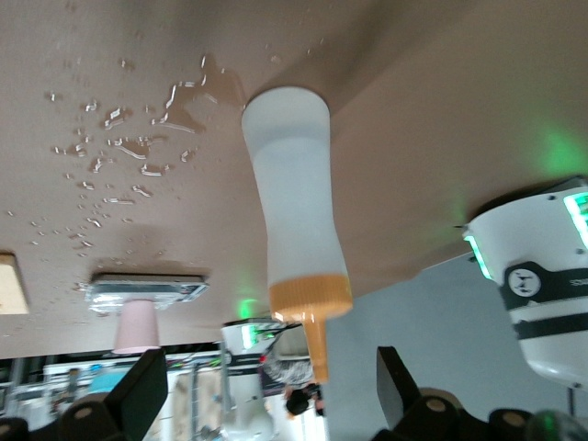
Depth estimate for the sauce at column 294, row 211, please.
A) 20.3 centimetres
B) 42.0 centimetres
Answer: A)
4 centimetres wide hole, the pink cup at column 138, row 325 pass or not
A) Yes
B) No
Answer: B)
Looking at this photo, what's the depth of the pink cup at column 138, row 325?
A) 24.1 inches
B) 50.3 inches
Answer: A)
